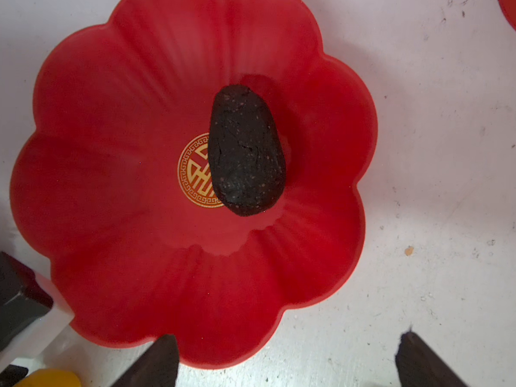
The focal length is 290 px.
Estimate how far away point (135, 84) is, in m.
0.239
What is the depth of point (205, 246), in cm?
23.8
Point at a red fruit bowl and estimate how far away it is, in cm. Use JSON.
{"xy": [162, 265], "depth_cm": 22.9}
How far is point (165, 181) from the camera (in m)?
0.247
